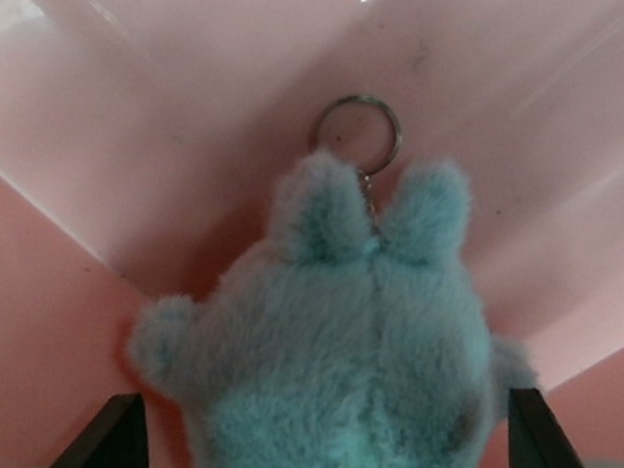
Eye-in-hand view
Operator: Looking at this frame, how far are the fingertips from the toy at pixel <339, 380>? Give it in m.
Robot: 0.038
